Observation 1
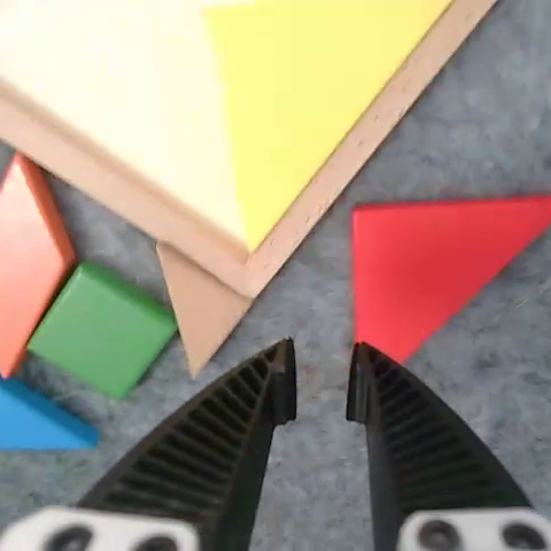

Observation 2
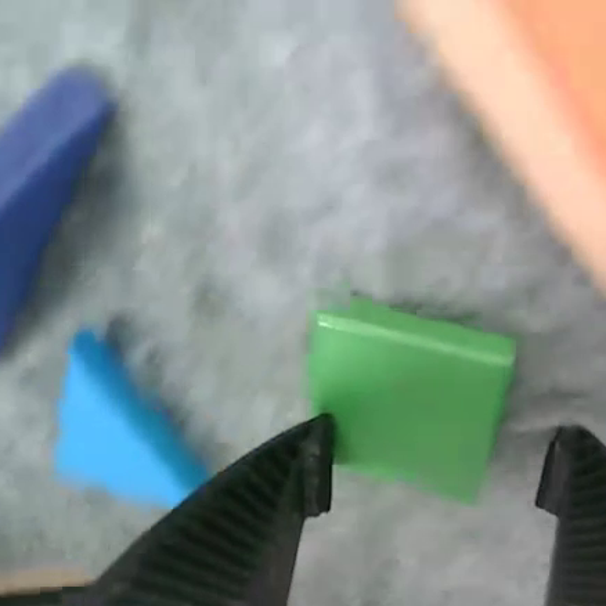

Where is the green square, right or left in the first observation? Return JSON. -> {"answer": "left"}
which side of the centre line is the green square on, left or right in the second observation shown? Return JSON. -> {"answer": "right"}
